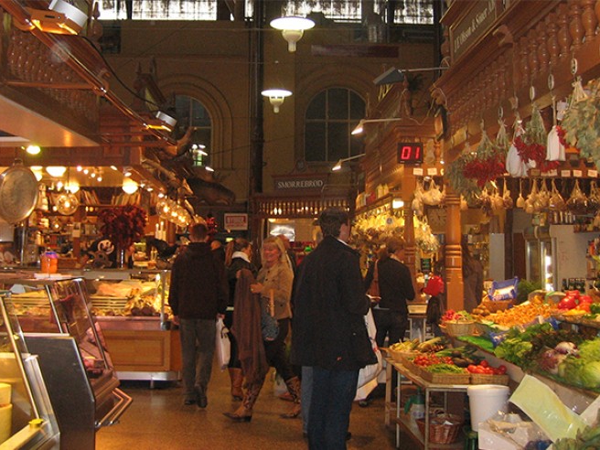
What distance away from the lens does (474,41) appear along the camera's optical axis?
21.3 ft

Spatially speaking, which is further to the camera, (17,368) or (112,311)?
(112,311)

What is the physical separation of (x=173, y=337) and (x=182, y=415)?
157 centimetres

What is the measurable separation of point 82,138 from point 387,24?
15568 millimetres

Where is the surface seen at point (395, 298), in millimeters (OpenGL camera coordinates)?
(1011, -781, -7984)

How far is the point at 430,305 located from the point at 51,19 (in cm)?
571

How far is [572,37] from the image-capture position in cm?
468

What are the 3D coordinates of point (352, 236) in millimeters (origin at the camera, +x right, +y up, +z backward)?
(1031, -225, -14769)

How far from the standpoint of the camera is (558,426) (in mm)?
3275

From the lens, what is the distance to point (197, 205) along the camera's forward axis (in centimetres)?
2195

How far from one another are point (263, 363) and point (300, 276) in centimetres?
219

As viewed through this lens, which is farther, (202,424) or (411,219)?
(411,219)

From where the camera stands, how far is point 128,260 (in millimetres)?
9439

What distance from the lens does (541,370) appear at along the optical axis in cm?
473

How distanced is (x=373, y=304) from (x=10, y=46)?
183 inches

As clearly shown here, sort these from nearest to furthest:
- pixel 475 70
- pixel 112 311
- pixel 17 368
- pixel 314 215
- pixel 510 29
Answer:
pixel 17 368 < pixel 510 29 < pixel 475 70 < pixel 112 311 < pixel 314 215

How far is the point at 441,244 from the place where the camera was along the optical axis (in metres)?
12.8

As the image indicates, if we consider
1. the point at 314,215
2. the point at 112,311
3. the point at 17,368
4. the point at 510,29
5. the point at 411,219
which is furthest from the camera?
the point at 314,215

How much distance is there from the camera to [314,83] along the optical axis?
22069mm

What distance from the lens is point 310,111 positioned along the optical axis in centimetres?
2225

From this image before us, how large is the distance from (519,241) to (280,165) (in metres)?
8.34

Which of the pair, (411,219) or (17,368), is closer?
(17,368)

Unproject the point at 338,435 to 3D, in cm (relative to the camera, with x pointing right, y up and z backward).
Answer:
(24, -133, -474)
